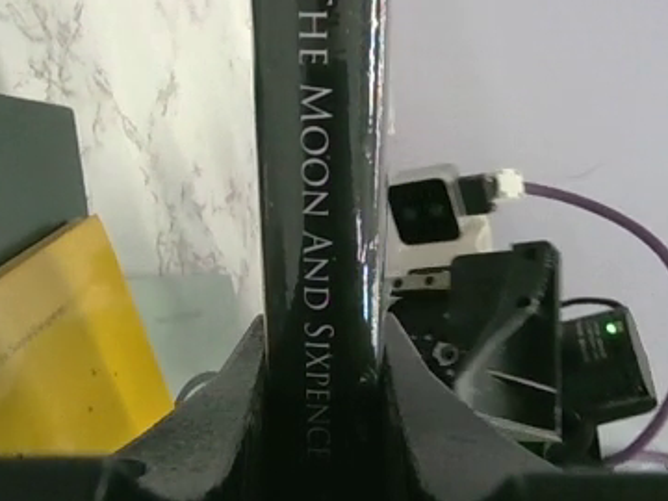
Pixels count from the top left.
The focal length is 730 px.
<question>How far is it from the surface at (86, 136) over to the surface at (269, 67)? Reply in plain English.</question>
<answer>Straight-line distance, the surface at (86, 136) to the surface at (269, 67): 33.4 cm.</answer>
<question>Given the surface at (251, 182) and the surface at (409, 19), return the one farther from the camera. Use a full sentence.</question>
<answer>Ranking the surface at (251, 182) and the surface at (409, 19) by depth, the farther comes out as the surface at (409, 19).</answer>
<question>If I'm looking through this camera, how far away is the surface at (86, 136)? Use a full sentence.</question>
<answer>The estimated depth of the surface at (86, 136) from the camera is 39.0 cm.</answer>
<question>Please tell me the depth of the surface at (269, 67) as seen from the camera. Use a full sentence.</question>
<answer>As far as I can tell, the surface at (269, 67) is 8.4 cm from the camera.</answer>
